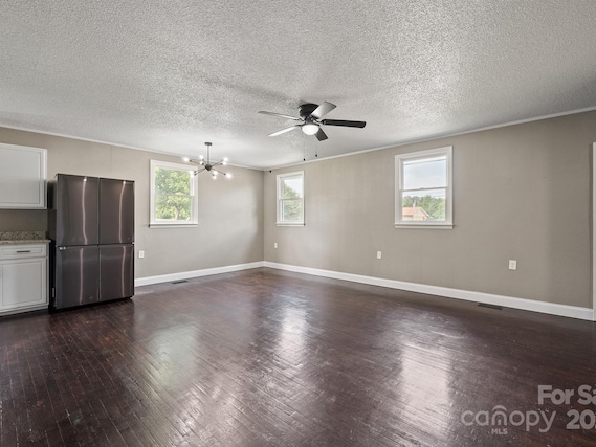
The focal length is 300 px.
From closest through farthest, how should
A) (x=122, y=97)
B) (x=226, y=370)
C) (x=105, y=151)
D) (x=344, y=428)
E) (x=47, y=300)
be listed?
(x=344, y=428), (x=226, y=370), (x=122, y=97), (x=47, y=300), (x=105, y=151)

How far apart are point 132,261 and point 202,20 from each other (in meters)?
4.04

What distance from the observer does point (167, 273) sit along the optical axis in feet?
20.1

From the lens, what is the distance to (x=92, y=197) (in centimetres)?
455

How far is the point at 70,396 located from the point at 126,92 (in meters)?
2.81

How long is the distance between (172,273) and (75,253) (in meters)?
1.98

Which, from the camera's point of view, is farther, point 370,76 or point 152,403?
point 370,76

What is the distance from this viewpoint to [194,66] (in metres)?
2.67

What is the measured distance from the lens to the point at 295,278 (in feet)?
20.6

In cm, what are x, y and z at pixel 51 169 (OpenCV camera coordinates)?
(-377, -84, 479)

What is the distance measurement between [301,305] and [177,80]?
3189mm

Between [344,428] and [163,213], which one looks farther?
[163,213]

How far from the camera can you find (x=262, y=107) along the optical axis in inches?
141

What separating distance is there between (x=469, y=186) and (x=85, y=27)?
477 cm

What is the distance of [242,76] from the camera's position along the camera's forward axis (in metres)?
2.85

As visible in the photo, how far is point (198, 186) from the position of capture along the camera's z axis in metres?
6.57

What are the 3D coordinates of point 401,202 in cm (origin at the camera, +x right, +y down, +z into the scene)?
(186, -37, 526)

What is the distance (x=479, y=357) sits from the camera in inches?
103

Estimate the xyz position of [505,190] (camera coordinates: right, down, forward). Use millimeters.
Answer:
(2946, -474, 4124)

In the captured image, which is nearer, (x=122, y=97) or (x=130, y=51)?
(x=130, y=51)

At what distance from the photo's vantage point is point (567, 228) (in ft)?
11.9

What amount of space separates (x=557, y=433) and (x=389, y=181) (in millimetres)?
4233

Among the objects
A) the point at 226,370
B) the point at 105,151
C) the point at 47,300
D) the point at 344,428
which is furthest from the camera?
the point at 105,151
